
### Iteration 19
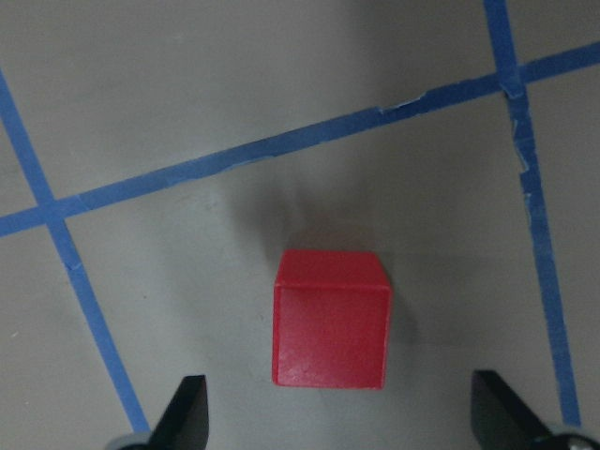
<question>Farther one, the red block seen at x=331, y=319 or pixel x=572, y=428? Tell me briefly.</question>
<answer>Pixel x=572, y=428 is deeper.</answer>
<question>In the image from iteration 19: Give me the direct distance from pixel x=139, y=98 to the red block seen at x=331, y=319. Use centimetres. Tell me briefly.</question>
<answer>About 13.8 cm.</answer>

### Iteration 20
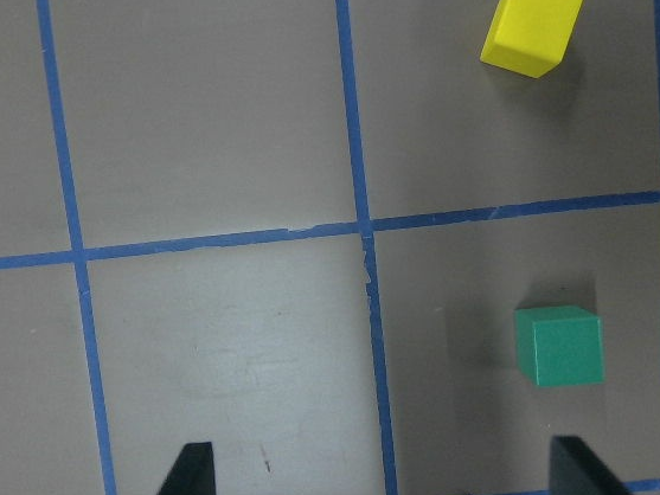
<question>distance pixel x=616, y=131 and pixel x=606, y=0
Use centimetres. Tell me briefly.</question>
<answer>Just about 10.2 cm.</answer>
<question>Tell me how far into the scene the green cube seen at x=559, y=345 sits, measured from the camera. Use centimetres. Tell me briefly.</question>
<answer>Somewhere near 39.8 cm.</answer>
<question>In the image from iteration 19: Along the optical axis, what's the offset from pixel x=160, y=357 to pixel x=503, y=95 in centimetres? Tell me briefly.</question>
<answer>Approximately -3.9 cm.</answer>
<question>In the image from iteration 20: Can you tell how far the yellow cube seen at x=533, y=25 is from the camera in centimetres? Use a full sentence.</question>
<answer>The camera is 38.3 cm from the yellow cube seen at x=533, y=25.</answer>
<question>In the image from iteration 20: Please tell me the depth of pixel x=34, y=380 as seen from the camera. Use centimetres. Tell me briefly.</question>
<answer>47.3 cm, roughly.</answer>
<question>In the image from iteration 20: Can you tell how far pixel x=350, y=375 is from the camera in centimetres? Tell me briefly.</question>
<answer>45.9 cm, roughly.</answer>
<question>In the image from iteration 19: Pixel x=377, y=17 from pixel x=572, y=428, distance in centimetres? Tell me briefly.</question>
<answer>24.7 cm</answer>
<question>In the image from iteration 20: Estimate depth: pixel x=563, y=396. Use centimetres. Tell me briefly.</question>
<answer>I'd estimate 45.1 cm.</answer>
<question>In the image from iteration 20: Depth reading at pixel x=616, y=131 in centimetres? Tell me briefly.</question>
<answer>Roughly 43.3 cm from the viewpoint.</answer>
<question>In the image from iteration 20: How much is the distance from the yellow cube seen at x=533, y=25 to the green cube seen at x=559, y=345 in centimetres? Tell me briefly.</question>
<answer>It's about 22.8 cm.</answer>
